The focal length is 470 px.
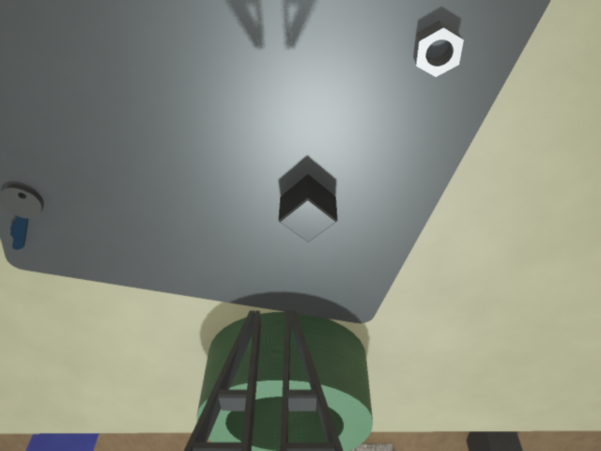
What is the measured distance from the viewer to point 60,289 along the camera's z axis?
0.291 m

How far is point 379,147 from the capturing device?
21.6cm

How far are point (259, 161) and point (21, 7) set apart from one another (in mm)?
110

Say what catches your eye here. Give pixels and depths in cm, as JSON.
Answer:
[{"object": "block", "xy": [308, 209], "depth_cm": 21.6}, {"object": "key", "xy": [21, 209], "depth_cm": 24.1}, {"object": "nut", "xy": [444, 58], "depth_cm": 18.4}]

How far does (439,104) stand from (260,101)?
0.251 feet

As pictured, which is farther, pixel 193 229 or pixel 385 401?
pixel 385 401

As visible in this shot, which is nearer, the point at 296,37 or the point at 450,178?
the point at 296,37

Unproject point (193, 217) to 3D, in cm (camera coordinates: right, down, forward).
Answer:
(-5.6, -0.4, 24.6)

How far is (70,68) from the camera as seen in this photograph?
0.193 meters

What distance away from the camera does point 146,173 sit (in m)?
0.228

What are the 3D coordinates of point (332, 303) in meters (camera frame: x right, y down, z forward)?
(0.020, 0.048, 0.291)

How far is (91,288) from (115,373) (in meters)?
0.098

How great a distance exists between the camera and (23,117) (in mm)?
209

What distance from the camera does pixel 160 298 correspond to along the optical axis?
295 mm

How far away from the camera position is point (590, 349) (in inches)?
12.75

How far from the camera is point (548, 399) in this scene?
0.371 metres

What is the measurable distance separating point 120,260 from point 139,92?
0.109 m

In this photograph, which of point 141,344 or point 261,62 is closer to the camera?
point 261,62
